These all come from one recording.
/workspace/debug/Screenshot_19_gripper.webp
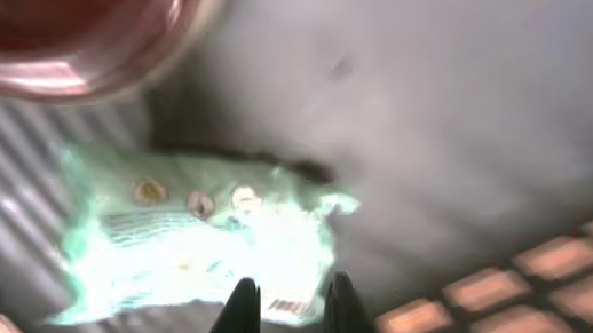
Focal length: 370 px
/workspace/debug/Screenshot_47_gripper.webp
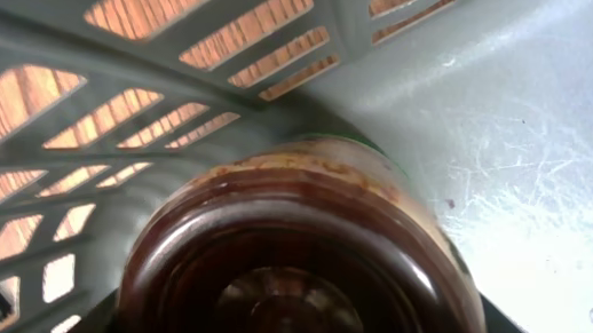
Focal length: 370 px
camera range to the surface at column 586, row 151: 12.6 cm
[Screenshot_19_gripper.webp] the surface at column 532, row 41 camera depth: 16.0 cm
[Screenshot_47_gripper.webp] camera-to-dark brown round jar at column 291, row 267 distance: 6.7 cm
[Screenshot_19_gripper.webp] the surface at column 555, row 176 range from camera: 18.4 cm
